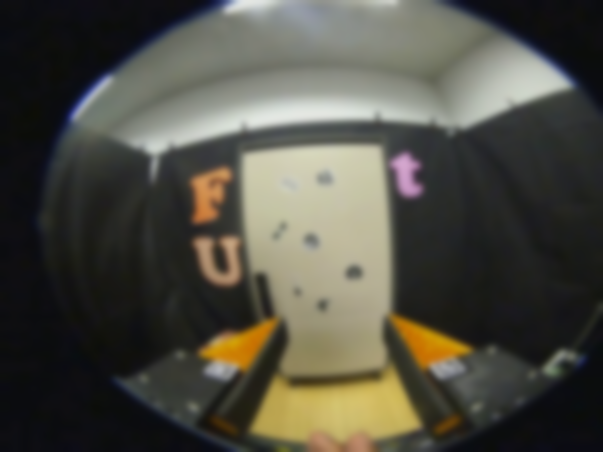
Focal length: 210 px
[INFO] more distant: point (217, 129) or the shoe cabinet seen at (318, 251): point (217, 129)
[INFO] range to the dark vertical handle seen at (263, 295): 537 millimetres
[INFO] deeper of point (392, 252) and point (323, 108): point (323, 108)
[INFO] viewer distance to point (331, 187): 514 millimetres
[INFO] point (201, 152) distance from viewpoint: 1180 millimetres
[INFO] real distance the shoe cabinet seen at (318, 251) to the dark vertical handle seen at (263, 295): 210 millimetres
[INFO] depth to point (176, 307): 1058 millimetres
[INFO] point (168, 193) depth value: 1167 millimetres
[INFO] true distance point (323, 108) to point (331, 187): 1236 millimetres
